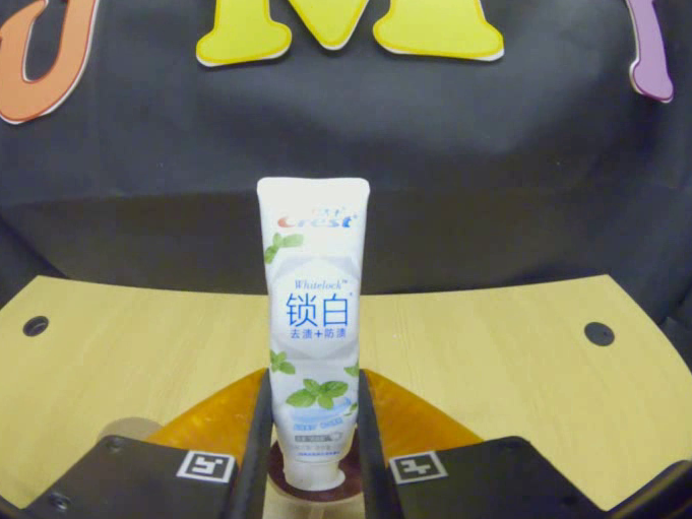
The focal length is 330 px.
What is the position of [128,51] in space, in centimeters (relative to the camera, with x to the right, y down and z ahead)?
(-27.0, -29.7, 26.0)

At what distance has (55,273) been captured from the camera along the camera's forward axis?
18.02 inches

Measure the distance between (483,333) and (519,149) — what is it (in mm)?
258

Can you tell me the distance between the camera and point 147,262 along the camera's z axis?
42.9cm

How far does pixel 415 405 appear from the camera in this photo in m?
0.111

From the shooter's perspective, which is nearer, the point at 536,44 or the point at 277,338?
the point at 277,338

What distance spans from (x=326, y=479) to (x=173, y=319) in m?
0.367

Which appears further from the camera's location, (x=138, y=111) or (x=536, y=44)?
(x=138, y=111)

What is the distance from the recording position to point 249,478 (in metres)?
0.066

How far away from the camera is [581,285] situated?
0.449 meters

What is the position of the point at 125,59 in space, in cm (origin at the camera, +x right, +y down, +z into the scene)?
(-27.5, -28.6, 26.5)

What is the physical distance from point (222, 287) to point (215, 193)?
171 mm

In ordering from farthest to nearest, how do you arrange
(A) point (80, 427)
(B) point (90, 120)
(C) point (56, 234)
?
(C) point (56, 234) → (B) point (90, 120) → (A) point (80, 427)

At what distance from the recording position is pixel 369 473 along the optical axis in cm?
7.3

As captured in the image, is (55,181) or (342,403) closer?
(342,403)

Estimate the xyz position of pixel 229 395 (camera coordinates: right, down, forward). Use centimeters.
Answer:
(-4.4, 6.1, 11.1)

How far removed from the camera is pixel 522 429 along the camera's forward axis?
24.8 centimetres

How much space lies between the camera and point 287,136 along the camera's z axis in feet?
1.084

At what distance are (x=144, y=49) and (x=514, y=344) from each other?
0.626 meters

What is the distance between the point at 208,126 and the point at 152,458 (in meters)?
0.368

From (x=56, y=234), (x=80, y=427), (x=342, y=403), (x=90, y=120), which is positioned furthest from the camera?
(x=56, y=234)

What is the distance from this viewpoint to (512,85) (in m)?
0.283

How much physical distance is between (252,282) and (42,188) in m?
0.404
